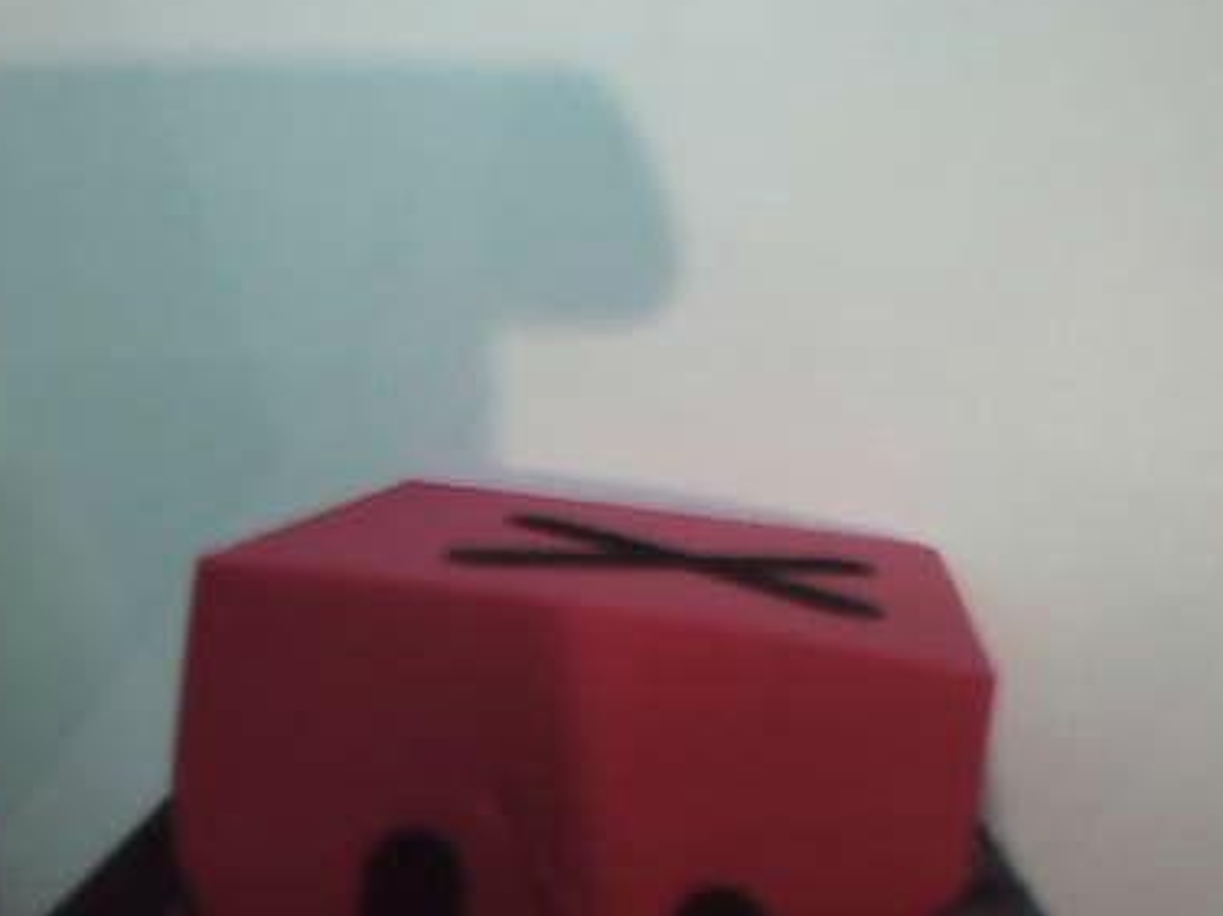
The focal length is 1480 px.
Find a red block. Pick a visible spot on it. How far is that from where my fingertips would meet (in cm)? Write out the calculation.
Where the fingertips would meet: at (567, 838), depth ≈ 9.5 cm
Red block: at (536, 761), depth ≈ 7.9 cm
Forward = object depth - fingertip depth = 7.9 - 9.5 = -1.6 cm
Right of the fingertips ≈ 0.0 cm
Down from the fingertips ≈ -1.0 cm
Straight-line distance = √(forward² + right² + down²) = √((-1.6)² + 0.0² + (-1.0)²) = 1.9 cm
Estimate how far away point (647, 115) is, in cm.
14.1
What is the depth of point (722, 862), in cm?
7.9
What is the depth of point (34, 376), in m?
0.144
